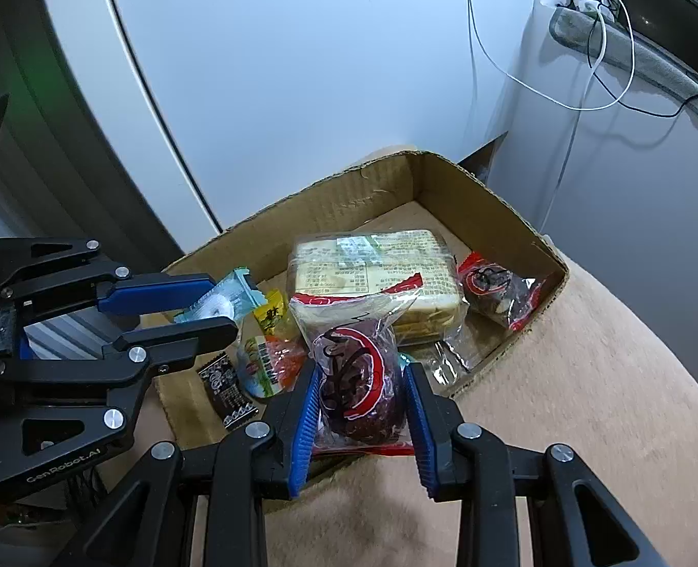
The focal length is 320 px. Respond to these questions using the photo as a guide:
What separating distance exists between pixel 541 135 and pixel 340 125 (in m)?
0.490

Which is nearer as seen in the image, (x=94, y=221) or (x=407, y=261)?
(x=407, y=261)

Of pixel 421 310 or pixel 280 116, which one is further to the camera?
pixel 280 116

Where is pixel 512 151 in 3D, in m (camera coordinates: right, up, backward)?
(0.371, 0.305, -0.611)

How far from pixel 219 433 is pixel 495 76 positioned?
2.006 feet

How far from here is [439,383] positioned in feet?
0.660

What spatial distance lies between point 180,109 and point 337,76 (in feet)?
0.496

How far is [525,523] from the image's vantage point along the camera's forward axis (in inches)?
5.54

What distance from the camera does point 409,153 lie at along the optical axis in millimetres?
248

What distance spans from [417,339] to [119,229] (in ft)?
1.203

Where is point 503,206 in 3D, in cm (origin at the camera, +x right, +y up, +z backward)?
(11.1, 5.7, -20.6)

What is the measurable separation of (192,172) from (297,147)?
4.19 inches

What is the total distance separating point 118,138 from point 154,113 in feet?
0.101

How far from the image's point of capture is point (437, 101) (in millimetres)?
374

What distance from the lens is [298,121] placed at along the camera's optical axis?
0.873 ft

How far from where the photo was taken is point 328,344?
0.377 feet

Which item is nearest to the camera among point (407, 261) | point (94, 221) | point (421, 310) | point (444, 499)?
point (444, 499)

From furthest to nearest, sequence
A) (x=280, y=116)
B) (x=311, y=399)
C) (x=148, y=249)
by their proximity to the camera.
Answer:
1. (x=148, y=249)
2. (x=280, y=116)
3. (x=311, y=399)

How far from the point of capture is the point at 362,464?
18.0 cm

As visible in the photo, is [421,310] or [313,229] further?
[313,229]

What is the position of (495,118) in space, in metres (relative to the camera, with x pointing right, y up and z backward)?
(0.281, 0.324, -0.508)

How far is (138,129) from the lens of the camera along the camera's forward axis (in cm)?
16.4

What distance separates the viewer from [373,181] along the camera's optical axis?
255 millimetres
